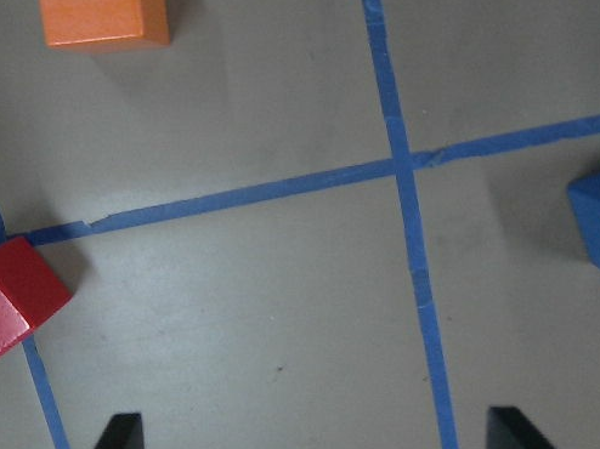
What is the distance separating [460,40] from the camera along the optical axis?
0.304m

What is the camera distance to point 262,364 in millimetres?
347

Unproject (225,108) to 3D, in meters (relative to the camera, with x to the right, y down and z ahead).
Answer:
(-0.042, -0.065, 0.315)

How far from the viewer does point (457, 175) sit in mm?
320

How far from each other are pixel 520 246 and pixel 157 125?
218mm

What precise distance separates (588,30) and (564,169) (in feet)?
0.239

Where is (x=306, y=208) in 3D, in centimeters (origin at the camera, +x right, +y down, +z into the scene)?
(0.4, -0.9, 32.6)

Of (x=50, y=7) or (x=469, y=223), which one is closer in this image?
(x=50, y=7)

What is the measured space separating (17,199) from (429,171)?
242mm

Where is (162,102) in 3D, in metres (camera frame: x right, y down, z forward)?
(-0.078, -0.069, 0.316)

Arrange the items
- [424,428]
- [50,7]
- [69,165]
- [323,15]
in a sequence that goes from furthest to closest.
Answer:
[424,428] > [69,165] > [323,15] > [50,7]

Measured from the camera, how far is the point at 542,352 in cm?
34.0

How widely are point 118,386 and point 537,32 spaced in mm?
319

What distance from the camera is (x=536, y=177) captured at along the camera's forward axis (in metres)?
0.319

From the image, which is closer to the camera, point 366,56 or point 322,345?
point 366,56

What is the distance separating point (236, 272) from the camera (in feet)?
1.100

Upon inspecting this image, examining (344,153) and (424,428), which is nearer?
(344,153)

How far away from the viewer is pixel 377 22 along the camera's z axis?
0.303 m

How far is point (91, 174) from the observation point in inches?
12.82

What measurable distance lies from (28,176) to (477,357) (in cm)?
28.8

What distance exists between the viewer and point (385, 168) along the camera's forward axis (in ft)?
1.049

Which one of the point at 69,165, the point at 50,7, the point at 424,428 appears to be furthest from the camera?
the point at 424,428

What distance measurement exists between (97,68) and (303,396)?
0.229 metres
